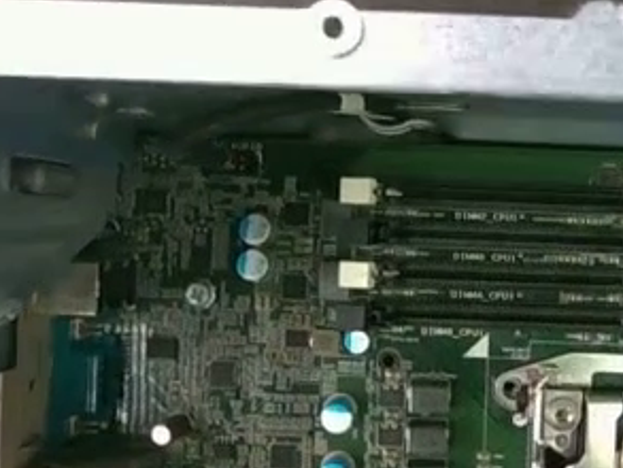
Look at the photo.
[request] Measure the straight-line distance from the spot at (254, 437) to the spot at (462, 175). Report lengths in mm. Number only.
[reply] 86
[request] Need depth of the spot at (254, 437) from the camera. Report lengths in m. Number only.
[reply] 0.224
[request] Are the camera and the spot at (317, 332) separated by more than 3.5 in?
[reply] Yep.
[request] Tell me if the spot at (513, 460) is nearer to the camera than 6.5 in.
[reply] Nope.
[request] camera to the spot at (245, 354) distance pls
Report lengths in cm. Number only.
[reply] 22.4
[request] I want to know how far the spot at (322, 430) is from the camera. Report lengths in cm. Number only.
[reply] 22.1
